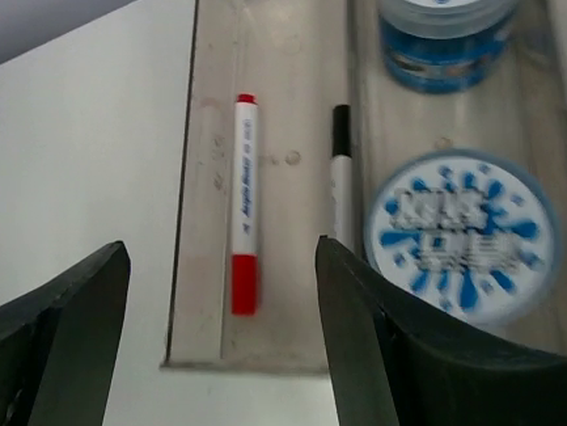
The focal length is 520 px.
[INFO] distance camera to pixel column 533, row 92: 0.267m
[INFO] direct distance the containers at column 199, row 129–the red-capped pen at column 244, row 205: 0.051m
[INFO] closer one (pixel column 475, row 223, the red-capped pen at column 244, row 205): pixel column 475, row 223
